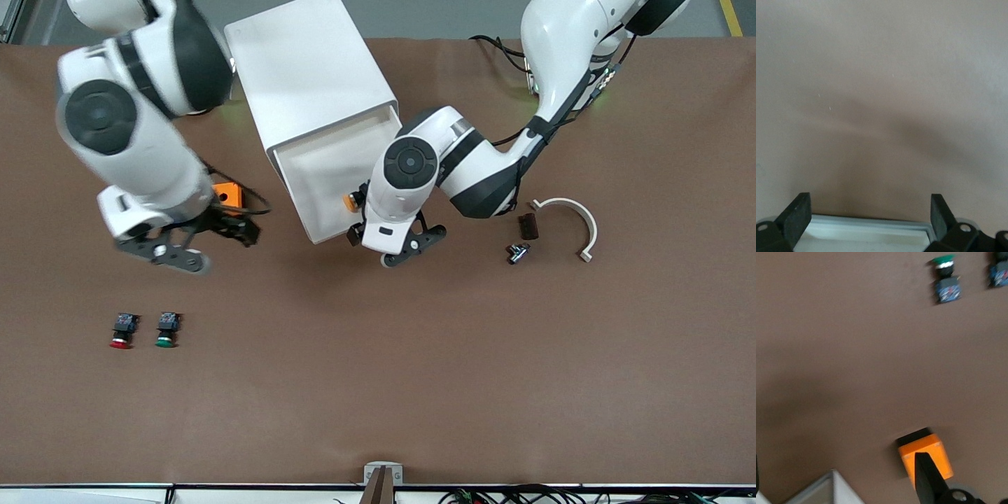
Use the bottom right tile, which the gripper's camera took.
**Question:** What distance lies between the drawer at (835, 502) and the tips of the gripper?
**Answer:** 0.334 m

